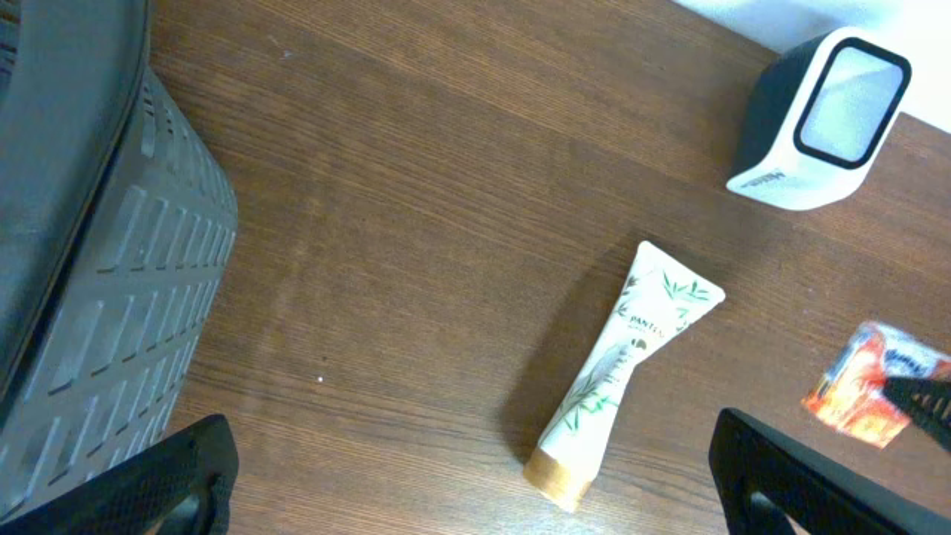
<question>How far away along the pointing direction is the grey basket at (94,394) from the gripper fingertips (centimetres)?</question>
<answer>I'd say 5.8 centimetres.</answer>
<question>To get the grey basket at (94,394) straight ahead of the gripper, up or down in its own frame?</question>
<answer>Move the gripper down.</answer>
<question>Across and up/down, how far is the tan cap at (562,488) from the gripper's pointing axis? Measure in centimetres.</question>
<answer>You'd move 6.3 centimetres to the right and 22.6 centimetres down.</answer>
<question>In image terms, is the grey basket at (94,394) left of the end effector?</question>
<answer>Yes.</answer>
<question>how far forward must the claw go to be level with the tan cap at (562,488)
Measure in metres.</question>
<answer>About 0.175 metres along the axis.</answer>
